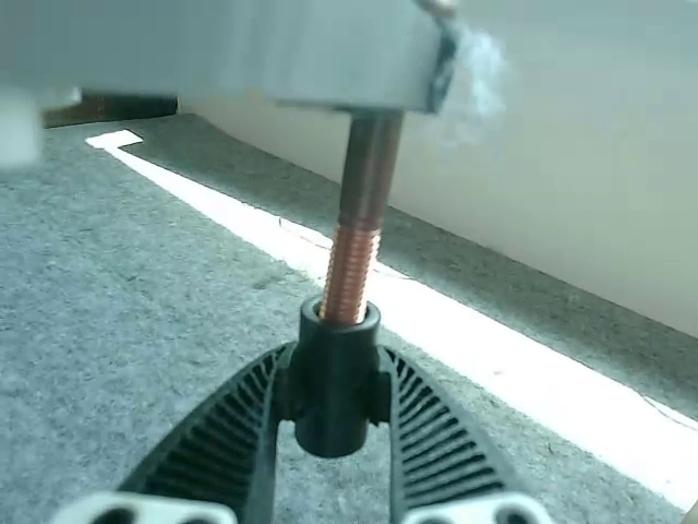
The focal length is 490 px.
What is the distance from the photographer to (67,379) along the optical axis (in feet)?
0.905

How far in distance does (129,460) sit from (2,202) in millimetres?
321

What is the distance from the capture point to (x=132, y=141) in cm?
61.1

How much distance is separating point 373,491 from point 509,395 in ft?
0.395

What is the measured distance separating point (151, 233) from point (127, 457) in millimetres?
234

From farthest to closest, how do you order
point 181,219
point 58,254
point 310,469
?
point 181,219 > point 58,254 > point 310,469

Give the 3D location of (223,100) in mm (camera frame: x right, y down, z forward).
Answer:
(-193, -224, 685)

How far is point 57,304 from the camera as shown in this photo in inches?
13.03

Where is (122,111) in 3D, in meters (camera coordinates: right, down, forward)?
(-0.344, -0.217, 0.710)

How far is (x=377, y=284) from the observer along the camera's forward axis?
1.356 ft

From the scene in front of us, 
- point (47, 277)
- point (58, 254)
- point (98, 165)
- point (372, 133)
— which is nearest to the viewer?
point (372, 133)

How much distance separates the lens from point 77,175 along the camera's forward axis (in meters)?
0.507

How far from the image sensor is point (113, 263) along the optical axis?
15.01 inches

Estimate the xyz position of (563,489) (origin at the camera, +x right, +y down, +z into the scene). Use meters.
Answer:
(0.107, 0.121, 0.263)

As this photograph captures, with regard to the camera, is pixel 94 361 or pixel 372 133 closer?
pixel 372 133

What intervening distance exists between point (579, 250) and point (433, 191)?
158 millimetres

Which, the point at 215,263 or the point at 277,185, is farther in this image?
the point at 277,185

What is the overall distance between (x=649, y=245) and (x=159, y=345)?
0.394 m

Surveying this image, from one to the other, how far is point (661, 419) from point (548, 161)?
23.5cm

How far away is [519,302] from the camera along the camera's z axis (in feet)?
1.382

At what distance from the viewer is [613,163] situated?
41.9 cm

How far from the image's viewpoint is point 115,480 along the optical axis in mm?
229

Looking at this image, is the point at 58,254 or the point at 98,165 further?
the point at 98,165
